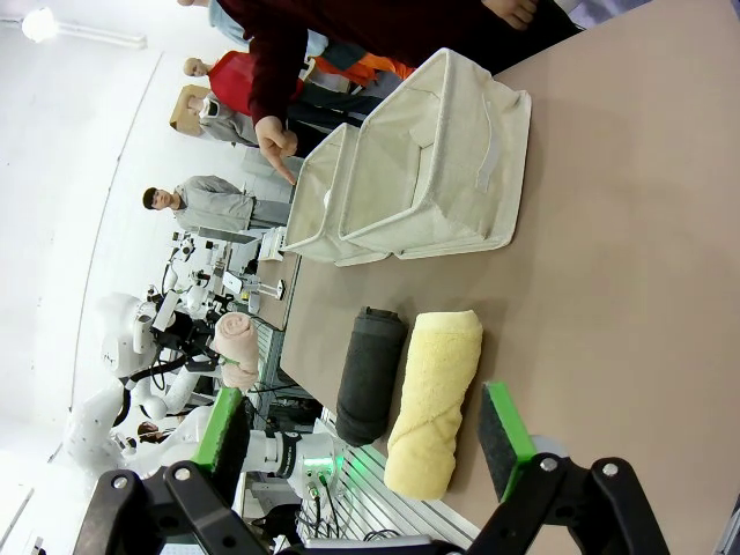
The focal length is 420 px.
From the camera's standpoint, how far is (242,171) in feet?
14.09

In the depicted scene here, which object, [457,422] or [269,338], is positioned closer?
[457,422]

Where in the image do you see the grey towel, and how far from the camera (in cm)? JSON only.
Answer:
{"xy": [371, 375], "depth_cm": 59.5}

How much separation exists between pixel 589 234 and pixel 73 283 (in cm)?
454.8

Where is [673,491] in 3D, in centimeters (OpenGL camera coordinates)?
(22.9, -15.6, -23.2)

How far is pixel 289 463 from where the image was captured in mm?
1021

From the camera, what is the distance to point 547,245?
1.406 ft

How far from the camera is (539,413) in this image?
38.5cm

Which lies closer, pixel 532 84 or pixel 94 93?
pixel 532 84

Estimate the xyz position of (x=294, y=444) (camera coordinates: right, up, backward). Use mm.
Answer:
(-199, -412, -1030)

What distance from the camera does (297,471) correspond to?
40.39 inches

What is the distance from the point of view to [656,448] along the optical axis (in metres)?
0.26

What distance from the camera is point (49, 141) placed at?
3.37 m

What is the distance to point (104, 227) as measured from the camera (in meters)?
3.70

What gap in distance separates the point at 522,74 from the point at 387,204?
30.4cm

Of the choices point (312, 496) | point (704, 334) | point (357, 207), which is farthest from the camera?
point (312, 496)

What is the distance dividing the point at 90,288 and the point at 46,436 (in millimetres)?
1669

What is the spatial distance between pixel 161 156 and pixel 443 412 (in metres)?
4.45
